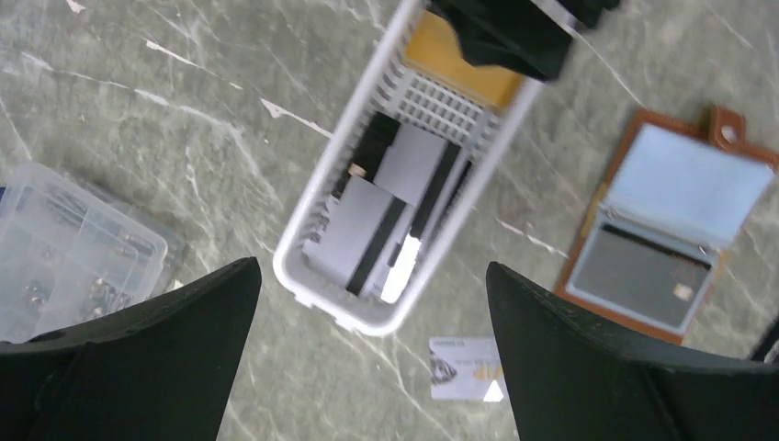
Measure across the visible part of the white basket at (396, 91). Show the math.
Physical size ≈ 11.0 cm
Opposite edges: (332, 135), (470, 211)
Size in the image = √((470 − 332)² + (211 − 135)²) = 158 px
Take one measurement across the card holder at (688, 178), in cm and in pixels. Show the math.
Physical size ≈ 10.2 cm
Opposite edges: (602, 181), (730, 245)
Size in the image = √((730 − 602)² + (245 − 181)²) = 143 px
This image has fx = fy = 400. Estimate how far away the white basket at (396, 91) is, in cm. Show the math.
Distance = focal length × physical size ÷ size in the image = 400 × 11.0 ÷ 158 = 27.8 cm
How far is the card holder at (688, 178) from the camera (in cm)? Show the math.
Distance = focal length × physical size ÷ size in the image = 400 × 10.2 ÷ 143 = 28.5 cm
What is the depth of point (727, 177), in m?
0.275
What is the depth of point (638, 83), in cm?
28.9
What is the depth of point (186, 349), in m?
0.096
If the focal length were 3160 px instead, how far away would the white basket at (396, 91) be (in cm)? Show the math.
Distance = focal length × physical size ÷ size in the image = 3160 × 11.0 ÷ 158 = 220.0 cm
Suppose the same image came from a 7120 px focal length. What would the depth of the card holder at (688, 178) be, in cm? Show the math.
Distance = focal length × physical size ÷ size in the image = 7120 × 10.2 ÷ 143 = 507.9 cm
